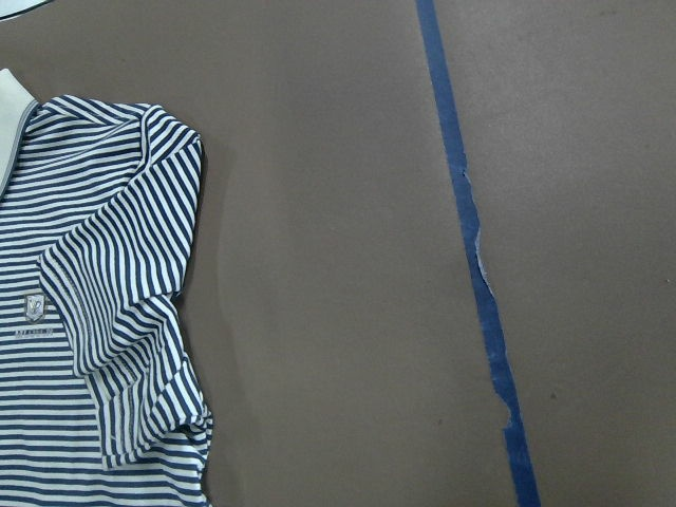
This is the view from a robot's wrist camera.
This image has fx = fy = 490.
**Question:** What distance separates the surface at [7, 467] from the camera? A rough figure will do. Tell me briefly.
**Answer:** The depth of the surface at [7, 467] is 32 cm.

**Question:** Find the distance between the surface at [251, 312] and the camera. A rough figure will do. Use a full sentence.
**Answer:** From where the picture was taken, the surface at [251, 312] is about 29 cm away.

**Question:** How far does the camera sit from the surface at [34, 318]? A rough figure will do. Use a full sentence.
**Answer:** As far as I can tell, the surface at [34, 318] is 33 cm from the camera.

**Question:** At what distance from the camera does the surface at [265, 101] appear? A rough figure will do. Use a full sentence.
**Answer:** The image puts the surface at [265, 101] at a depth of 31 cm.

**Question:** From the camera, how far is the surface at [222, 27]? A rough figure will do. Use a full sentence.
**Answer:** The distance from the camera to the surface at [222, 27] is 33 cm.

**Question:** Find the depth of the surface at [60, 432]. A rough figure will do. Use a full sentence.
**Answer:** The image puts the surface at [60, 432] at a depth of 31 cm.

**Question:** So how far is the surface at [34, 318] from the surface at [251, 312]? A rough figure will do. Use a full sentence.
**Answer:** In the real scene, the surface at [34, 318] and the surface at [251, 312] are separated by 17 cm, point to point.

